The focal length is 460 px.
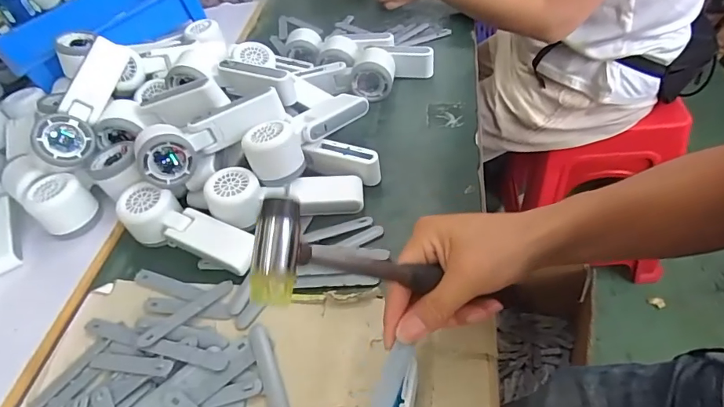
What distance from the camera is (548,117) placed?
83.1cm

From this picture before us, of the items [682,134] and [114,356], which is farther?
[682,134]

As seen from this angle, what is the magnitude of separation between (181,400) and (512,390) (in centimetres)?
80.0

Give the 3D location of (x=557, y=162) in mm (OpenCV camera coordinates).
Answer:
(408, -85, 933)

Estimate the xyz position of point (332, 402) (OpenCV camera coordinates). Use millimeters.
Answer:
(-24, 161, 373)

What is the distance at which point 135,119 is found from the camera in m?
0.546

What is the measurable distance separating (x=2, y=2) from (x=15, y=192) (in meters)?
0.643

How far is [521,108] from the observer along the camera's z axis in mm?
838

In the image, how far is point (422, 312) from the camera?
1.041 ft

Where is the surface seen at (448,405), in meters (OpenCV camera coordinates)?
(0.068, 0.158, 0.359)

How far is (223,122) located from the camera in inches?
20.13

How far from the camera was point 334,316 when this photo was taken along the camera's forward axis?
1.381ft

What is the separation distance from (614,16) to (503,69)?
24.7 cm

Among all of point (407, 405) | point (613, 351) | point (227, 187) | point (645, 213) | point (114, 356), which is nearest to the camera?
point (407, 405)

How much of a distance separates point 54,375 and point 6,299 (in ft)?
0.444

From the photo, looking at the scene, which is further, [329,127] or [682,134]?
[682,134]

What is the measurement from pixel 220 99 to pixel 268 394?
0.320 metres

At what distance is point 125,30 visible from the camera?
30.33 inches

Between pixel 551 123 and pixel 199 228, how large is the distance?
65.3 centimetres

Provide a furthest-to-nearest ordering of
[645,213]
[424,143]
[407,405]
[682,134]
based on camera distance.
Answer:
[682,134]
[424,143]
[645,213]
[407,405]

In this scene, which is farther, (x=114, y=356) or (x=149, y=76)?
(x=149, y=76)

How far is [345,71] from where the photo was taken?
0.628 meters

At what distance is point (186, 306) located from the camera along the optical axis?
1.489 ft
